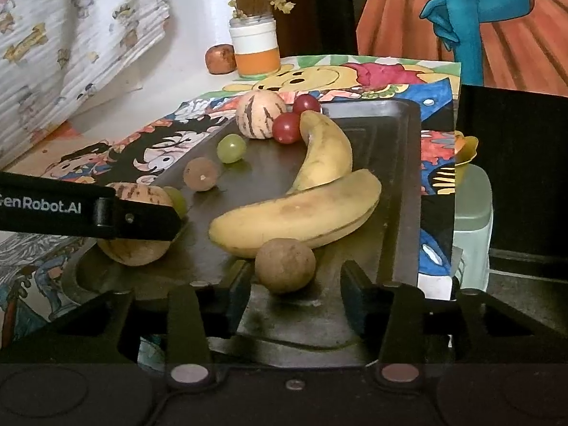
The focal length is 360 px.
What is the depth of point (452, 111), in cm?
31.8
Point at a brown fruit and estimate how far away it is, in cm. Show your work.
Location: (285, 266)
Endpoints: (285, 238), (285, 294)
Span in pixels = 294 - 238 = 56 px
Actual span ≈ 2.6 cm
Distance from the camera = focal length * actual span / span in pixels = 360 * 2.6 / 56 = 16.7 cm
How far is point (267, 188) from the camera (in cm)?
26.3
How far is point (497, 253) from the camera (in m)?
0.886
